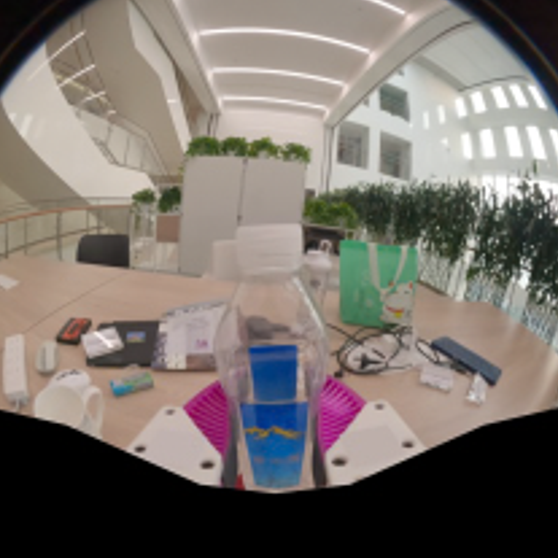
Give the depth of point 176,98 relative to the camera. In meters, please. 4.202
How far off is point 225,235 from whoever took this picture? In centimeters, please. 293.8
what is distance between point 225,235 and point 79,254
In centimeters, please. 194.2
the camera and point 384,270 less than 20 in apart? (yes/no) no
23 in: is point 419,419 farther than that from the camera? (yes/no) no
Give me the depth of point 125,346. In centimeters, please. 42.4
